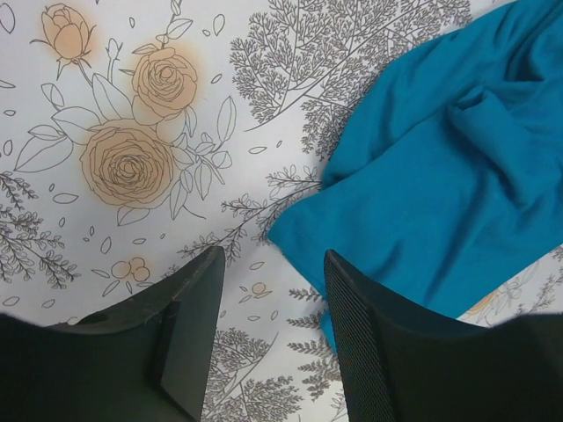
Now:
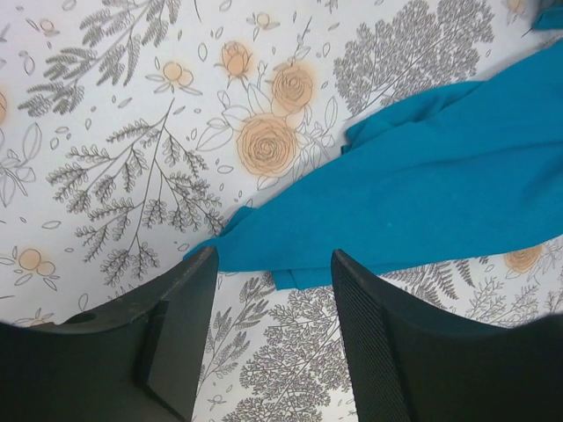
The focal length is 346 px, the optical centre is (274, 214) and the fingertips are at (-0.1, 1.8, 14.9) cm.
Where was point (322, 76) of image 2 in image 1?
[212, 64]
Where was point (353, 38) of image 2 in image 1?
[262, 8]
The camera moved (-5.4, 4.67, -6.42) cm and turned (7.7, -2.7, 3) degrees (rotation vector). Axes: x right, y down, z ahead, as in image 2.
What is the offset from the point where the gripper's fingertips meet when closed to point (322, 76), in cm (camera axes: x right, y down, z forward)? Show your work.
Same point in image 1: (212, 64)
Lens distortion: small
With the camera's turn undone = (212, 64) rotated by (-7.7, 2.7, -3) degrees = (225, 120)
Shift in x = 225 - 322 = -97 px
Pixels from centre = 225 - 274 = -49 px
Depth = (focal length × move right - pixels from centre × move ahead) / shift = (346 × (-5.4) - (-49) × (-6.42)) / (-97) = (-1868.4 - 314.58) / (-97) = -2182.98 / (-97) = 22.5 cm
Right of the camera = (x - centre x) × depth / focal length = (322 - 274) × 22.5 / 346 = 3.1 cm
Down from the camera = (y - centre y) × depth / focal length = (76 - 214) × 22.5 / 346 = -9.0 cm
Offset = (right, down, depth) - fingertips = (3.1, -9.0, 22.5) - (-0.1, 1.8, 14.9) = (3.2, -10.8, 7.6) cm
Would the fingertips close on that exact spot? no
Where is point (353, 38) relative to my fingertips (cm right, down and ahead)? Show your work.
Same point in image 1: (262, 8)
Lens distortion: small
With the camera's turn undone = (262, 8) rotated by (-7.7, 2.7, -3) degrees = (270, 67)
Shift in x = 270 - 353 = -83 px
Pixels from centre = 270 - 274 = -4 px
Depth = (focal length × move right - pixels from centre × move ahead) / shift = (346 × (-5.4) - (-4) × (-6.42)) / (-83) = (-1868.4 - 25.68) / (-83) = -1894.08 / (-83) = 22.8 cm
Right of the camera ≈ 5.3 cm
Down from the camera ≈ -11.7 cm
Offset = (right, down, depth) - fingertips = (5.3, -11.7, 22.8) - (-0.1, 1.8, 14.9) = (5.4, -13.5, 7.9) cm
Would the fingertips close on that exact spot? no
